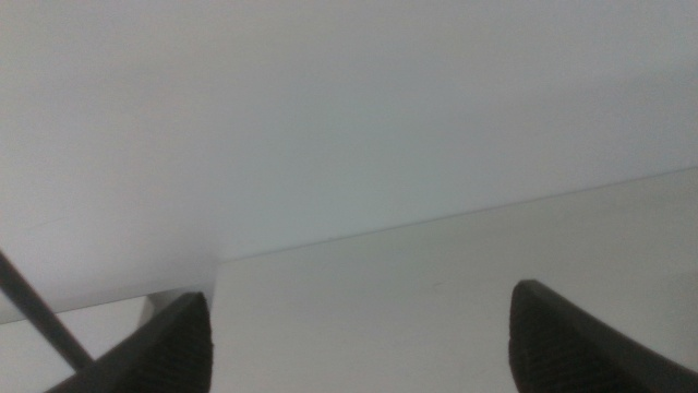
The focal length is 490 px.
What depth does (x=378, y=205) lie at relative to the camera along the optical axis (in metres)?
0.68

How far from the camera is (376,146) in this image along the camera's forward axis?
2.050 feet

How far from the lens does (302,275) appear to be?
67.9 cm

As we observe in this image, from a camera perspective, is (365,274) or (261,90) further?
(365,274)

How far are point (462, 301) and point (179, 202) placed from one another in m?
0.38

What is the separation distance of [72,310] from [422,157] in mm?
533

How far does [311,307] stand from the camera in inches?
24.80

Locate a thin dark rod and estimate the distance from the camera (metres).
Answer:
(39, 317), 0.416 metres

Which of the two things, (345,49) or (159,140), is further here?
(159,140)

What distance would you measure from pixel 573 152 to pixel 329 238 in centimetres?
35.0

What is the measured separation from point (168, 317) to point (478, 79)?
1.779 ft

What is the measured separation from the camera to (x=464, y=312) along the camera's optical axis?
579 mm

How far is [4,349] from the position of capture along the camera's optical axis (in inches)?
26.16

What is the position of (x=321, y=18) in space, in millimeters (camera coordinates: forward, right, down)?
(528, -29, -190)

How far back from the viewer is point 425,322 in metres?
0.58

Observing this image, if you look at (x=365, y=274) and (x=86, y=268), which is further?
(x=86, y=268)

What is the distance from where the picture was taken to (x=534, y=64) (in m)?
0.58

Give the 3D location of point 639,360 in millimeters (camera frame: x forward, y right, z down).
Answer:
(80, 47, 27)
